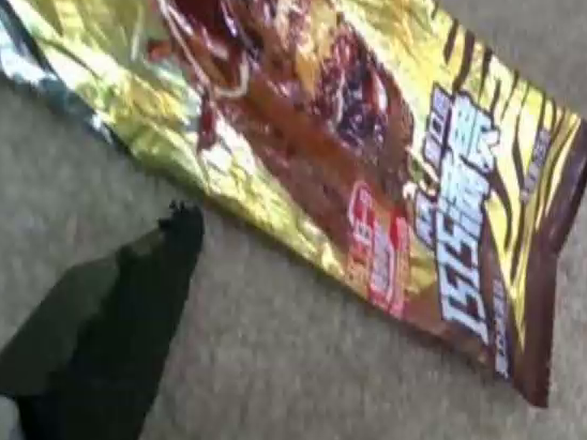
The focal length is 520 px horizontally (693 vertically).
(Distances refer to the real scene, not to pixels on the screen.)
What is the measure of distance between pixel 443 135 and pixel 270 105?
55mm

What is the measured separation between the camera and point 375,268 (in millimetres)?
139

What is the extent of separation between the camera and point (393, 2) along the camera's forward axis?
0.502ft

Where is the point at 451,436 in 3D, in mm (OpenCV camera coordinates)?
(44, 46, 140)

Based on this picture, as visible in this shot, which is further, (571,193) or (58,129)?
(571,193)

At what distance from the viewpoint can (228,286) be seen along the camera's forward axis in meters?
0.127

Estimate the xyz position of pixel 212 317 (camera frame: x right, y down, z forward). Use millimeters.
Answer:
(-18, 17, 123)

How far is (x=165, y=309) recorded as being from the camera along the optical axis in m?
0.109

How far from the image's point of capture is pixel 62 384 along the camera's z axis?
0.253 ft

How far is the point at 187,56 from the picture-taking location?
0.131 metres

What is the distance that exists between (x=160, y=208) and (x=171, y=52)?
0.092 feet

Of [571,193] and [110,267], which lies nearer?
[110,267]

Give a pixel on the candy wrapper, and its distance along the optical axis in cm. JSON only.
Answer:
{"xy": [310, 87], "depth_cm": 14.3}

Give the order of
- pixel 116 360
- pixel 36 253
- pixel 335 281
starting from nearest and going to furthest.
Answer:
pixel 116 360 < pixel 36 253 < pixel 335 281

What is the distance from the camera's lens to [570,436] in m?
0.158

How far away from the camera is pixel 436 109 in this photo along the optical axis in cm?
15.5

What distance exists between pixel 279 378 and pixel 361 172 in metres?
0.048

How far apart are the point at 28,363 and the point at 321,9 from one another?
0.327 feet
